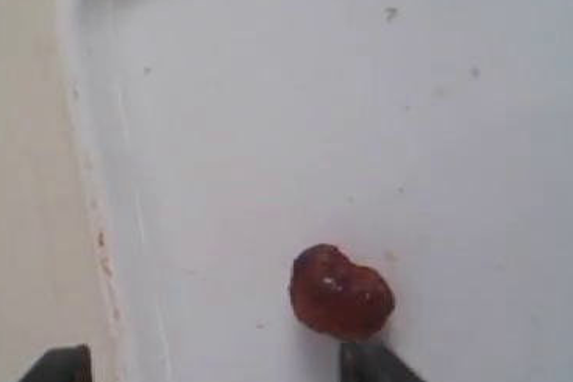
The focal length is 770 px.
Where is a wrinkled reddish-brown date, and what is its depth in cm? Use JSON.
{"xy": [339, 297], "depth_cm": 17.5}
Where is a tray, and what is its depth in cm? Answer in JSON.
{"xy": [427, 66], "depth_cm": 18.1}
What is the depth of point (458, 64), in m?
0.179
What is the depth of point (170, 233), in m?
0.208
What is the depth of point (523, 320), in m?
0.179
